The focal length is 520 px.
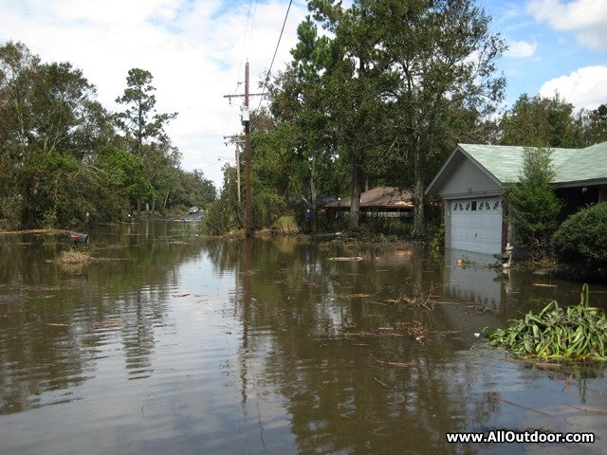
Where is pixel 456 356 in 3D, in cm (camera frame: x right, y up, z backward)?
(213, -180, -725)

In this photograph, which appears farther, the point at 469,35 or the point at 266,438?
the point at 469,35

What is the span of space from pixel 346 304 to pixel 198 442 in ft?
22.4

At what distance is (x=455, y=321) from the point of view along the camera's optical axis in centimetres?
952

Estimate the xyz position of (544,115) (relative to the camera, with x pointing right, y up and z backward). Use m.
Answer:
(22.33, 10.40, -48.12)

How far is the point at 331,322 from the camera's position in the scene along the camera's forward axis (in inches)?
374

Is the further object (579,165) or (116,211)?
(116,211)

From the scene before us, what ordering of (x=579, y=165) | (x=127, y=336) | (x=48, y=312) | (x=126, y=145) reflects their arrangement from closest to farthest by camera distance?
(x=127, y=336), (x=48, y=312), (x=579, y=165), (x=126, y=145)

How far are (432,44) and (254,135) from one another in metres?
23.9

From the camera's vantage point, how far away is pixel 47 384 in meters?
6.24

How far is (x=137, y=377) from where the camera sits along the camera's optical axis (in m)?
6.53

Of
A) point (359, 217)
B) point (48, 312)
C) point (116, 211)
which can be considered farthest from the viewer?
point (116, 211)

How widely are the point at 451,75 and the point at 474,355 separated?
79.3ft

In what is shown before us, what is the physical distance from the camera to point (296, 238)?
120 feet

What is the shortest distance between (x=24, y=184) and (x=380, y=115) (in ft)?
93.9

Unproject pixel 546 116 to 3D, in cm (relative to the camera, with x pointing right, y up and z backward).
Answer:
(2288, 1048, -4894)

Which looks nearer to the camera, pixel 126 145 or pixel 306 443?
pixel 306 443

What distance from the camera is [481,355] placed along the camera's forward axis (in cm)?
730

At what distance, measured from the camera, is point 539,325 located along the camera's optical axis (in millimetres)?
7551

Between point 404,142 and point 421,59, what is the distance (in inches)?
189

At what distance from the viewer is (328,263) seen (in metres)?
19.8

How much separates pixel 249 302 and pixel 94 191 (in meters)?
37.2

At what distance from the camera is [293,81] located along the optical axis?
1533 inches
